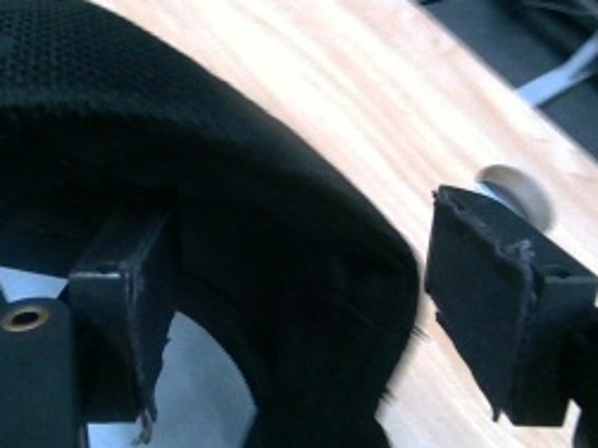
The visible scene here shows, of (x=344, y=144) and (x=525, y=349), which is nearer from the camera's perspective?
(x=525, y=349)

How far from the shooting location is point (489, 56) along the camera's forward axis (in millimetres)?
1513

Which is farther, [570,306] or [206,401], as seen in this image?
[206,401]

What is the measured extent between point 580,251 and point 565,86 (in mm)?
1420

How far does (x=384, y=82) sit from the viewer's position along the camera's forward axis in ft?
1.124

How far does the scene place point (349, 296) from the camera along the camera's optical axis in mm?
85

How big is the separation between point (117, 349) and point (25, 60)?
40 mm

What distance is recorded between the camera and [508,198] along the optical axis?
320 millimetres

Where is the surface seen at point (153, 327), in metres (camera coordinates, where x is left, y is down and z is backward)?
(0.022, 0.015, -0.076)

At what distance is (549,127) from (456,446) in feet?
0.788

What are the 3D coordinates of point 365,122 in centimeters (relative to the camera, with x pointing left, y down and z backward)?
(-4.0, -6.2, -31.6)

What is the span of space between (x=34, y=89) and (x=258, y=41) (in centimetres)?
28.0

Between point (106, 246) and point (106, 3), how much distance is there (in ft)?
0.917

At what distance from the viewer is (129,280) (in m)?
0.066

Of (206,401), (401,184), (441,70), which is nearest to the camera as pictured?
(206,401)

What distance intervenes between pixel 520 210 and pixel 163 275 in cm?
28.3

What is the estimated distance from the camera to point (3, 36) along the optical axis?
66mm

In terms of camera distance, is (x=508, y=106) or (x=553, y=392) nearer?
(x=553, y=392)

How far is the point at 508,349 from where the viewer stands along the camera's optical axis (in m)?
0.076

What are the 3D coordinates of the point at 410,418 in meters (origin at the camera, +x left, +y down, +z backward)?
(-0.047, 0.083, -0.229)

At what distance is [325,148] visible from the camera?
0.965 ft

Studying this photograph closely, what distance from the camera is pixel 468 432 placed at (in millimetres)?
234

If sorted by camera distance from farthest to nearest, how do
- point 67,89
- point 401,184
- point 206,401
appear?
point 401,184 → point 206,401 → point 67,89
